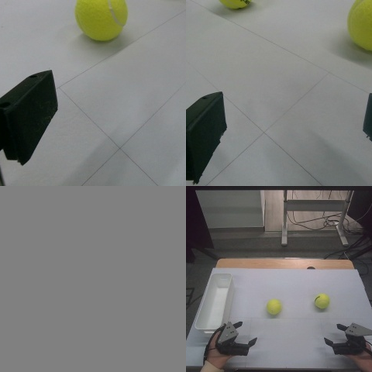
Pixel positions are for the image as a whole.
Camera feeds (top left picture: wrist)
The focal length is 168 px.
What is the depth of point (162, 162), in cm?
13.1
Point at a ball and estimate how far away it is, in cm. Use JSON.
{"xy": [101, 19], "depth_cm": 18.9}
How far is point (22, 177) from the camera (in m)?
0.122
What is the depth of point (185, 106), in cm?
16.7
